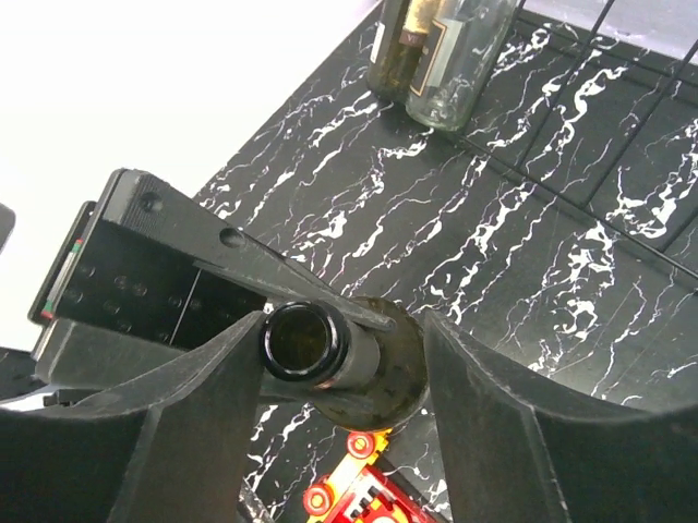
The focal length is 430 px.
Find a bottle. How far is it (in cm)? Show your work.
Pixel: (469, 29)
Edges: (425, 43), (488, 70)
Apparent span = sqrt((488 - 425)**2 + (70 - 43)**2) = 69 px
Physical span ~ 7.9 cm
Distance from the camera = focal length * physical span / apparent span = 430 * 7.9 / 69 = 49.2 cm
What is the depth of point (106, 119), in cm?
57.0
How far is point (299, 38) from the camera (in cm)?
69.4
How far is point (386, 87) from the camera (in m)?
0.57
